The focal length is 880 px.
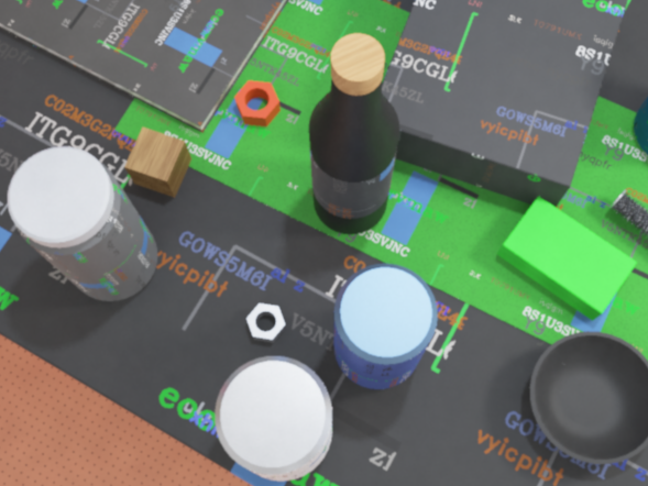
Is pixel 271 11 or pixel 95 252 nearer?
pixel 95 252

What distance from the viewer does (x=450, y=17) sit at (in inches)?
27.35

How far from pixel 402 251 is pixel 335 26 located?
0.685ft

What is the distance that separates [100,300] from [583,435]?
380mm

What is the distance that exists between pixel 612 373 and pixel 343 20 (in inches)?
14.38

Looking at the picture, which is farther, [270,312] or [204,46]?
[204,46]

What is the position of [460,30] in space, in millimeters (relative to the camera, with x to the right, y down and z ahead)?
(107, -167, 691)

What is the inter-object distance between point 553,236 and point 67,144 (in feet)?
1.312

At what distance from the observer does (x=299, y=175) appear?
717 millimetres

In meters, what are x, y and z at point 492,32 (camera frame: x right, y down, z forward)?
(0.132, -0.165, 0.690)

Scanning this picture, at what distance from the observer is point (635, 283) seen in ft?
2.256

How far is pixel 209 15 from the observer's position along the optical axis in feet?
2.452

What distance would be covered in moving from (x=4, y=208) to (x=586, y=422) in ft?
1.590

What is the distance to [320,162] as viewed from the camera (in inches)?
22.98

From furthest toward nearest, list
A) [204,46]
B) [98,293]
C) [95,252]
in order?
[204,46] > [98,293] > [95,252]

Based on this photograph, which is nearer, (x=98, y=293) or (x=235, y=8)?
(x=98, y=293)

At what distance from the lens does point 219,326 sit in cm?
68.2

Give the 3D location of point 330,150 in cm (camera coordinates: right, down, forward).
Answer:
(0.4, -5.9, 56.2)

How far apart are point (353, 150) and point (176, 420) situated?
255mm

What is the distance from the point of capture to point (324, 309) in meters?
0.685

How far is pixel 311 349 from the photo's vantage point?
676mm

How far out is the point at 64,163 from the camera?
1.834ft

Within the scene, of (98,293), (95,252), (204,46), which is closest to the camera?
(95,252)
